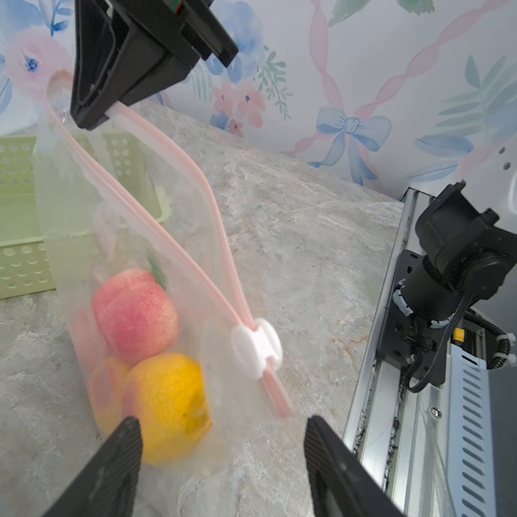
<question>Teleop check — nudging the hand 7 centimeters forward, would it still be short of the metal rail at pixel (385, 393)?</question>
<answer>yes</answer>
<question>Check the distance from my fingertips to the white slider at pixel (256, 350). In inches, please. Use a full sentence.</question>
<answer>The Euclidean distance from the gripper fingertips to the white slider at pixel (256, 350) is 1.0 inches.</answer>
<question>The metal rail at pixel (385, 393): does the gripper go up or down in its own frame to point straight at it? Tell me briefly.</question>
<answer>Move down.</answer>
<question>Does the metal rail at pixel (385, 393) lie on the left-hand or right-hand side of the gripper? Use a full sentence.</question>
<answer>Relative to the end effector, the metal rail at pixel (385, 393) falls on the right.</answer>
